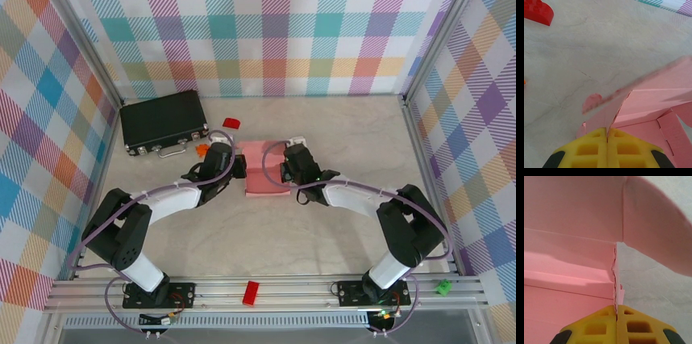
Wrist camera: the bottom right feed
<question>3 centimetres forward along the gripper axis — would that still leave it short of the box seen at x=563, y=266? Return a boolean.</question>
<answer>True</answer>
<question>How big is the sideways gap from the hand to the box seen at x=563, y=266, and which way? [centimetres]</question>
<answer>Left 4.9 centimetres.</answer>
